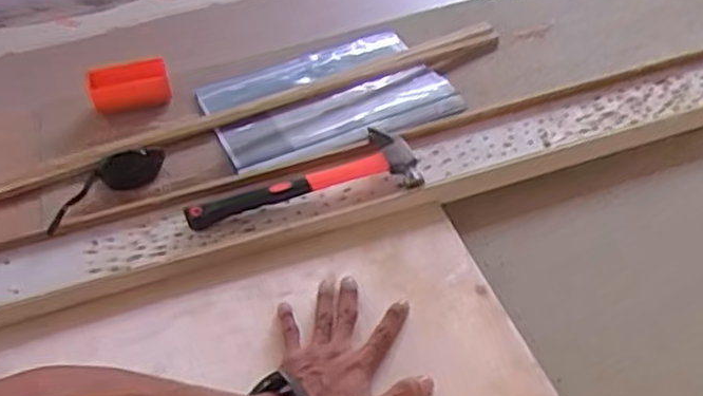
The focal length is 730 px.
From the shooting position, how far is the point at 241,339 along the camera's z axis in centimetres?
71.6

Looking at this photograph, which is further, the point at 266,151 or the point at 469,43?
the point at 469,43

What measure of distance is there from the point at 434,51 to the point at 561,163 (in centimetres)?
31.1

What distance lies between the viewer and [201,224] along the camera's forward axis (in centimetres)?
82.4

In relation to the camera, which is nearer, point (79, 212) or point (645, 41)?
point (79, 212)

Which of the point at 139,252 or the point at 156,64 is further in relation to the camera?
the point at 156,64

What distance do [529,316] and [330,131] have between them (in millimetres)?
381

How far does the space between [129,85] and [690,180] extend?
740mm

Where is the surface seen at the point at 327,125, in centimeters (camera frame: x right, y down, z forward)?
(-3.2, -9.8, 99.1)

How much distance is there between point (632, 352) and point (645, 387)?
0.128 feet

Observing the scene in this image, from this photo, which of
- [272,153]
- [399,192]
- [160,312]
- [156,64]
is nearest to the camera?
[160,312]

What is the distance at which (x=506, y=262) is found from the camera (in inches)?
30.66

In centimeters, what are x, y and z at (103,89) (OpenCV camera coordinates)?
(-34.3, -15.1, 102.3)

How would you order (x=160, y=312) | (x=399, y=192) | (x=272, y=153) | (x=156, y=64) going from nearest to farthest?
(x=160, y=312), (x=399, y=192), (x=272, y=153), (x=156, y=64)

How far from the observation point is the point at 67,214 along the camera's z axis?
2.825 feet

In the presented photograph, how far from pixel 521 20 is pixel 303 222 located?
1.838ft

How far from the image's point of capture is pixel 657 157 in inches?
34.85

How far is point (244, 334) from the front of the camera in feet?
2.375

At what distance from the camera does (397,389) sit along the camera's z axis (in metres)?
0.641

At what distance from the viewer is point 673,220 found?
0.809 m

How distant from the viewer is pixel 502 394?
0.657m

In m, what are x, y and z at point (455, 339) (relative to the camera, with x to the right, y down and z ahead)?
(0.099, 0.135, 0.702)

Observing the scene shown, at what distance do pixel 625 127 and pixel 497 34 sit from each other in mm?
294
